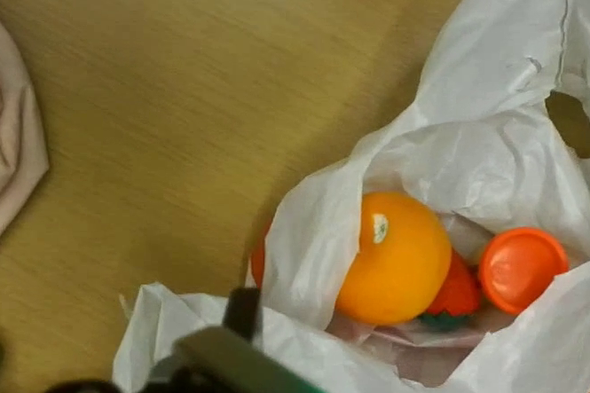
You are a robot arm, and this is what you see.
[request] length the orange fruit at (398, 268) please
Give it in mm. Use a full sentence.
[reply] At full length, the orange fruit at (398, 268) measures close to 70 mm.
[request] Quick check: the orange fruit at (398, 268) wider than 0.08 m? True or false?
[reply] False.
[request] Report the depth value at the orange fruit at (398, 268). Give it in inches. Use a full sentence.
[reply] The range from the camera to the orange fruit at (398, 268) is 13.4 in.
